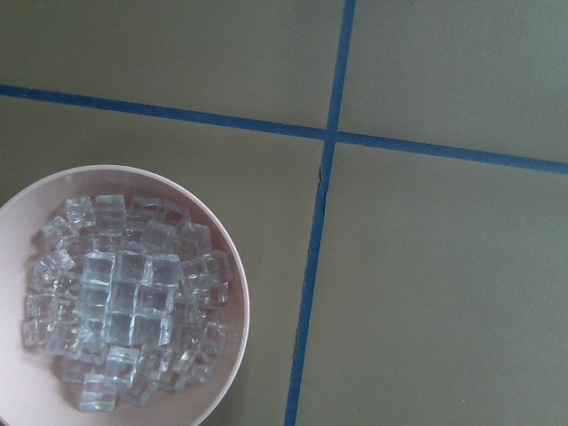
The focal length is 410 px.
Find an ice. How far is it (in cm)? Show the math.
Location: (98, 397)
Opposite edges: (82, 392), (116, 392)
Apparent span = 116 - 82 = 34 px
Actual span ≈ 2.6 cm
Depth = focal length * actual span / apparent span = 410 * 2.6 / 34 = 31.4 cm
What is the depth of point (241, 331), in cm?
29.7
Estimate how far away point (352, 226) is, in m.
0.380
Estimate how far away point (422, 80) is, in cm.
38.4
